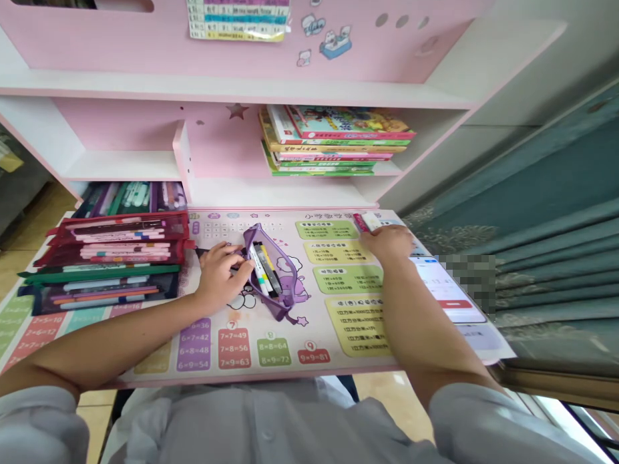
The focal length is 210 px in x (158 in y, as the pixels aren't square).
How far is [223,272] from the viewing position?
0.287 meters

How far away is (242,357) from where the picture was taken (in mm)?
294

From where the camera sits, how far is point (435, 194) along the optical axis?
3.719 ft

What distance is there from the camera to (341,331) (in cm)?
38.1

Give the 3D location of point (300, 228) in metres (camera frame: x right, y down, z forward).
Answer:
(-0.025, -0.010, 0.511)

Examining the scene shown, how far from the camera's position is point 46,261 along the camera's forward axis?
0.204 meters

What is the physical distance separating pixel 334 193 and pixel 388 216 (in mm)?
158

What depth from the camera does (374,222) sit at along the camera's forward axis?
1.933 feet

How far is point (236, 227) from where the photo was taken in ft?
1.471

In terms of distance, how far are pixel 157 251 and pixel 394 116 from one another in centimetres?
54.1

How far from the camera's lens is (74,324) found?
21.6cm

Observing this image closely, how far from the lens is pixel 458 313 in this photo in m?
0.479

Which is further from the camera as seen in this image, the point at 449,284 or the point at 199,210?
the point at 449,284

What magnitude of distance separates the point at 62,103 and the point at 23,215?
1.274m

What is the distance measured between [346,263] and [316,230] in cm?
11.3

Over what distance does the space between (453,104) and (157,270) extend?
613 mm

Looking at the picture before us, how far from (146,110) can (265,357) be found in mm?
632

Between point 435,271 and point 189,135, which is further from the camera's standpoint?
point 435,271

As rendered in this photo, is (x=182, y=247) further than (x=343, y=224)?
No

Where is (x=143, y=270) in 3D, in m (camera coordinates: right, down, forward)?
(-0.274, 0.090, 0.283)

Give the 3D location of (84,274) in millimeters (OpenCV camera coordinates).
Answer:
(-349, 94, 232)

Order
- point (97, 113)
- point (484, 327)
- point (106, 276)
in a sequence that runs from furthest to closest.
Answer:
point (484, 327)
point (97, 113)
point (106, 276)

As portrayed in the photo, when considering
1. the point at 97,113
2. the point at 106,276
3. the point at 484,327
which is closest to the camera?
the point at 106,276
